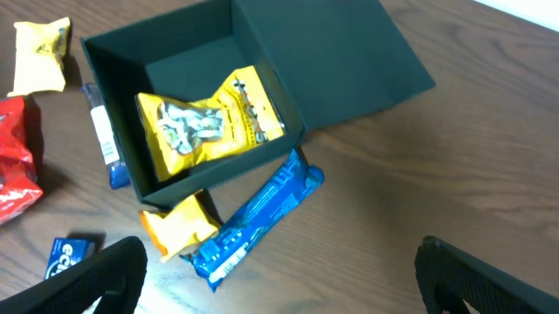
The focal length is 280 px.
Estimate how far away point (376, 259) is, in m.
0.347
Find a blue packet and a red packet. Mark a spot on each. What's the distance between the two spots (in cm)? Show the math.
Blue packet: pixel (298, 178), depth ≈ 32.0 cm
Red packet: pixel (20, 190), depth ≈ 29.4 cm
Difference in the image plane ≈ 29.3 cm
Depth difference = 32.0 − 29.4 = 2.6 cm
Straight-line distance = √(difference in the image plane² + depth difference²) = √(29.3² + 2.6²) = 29.4 cm
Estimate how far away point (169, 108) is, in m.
0.324
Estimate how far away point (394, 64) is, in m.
0.419
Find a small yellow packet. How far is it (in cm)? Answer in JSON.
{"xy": [41, 38], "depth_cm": 36.1}
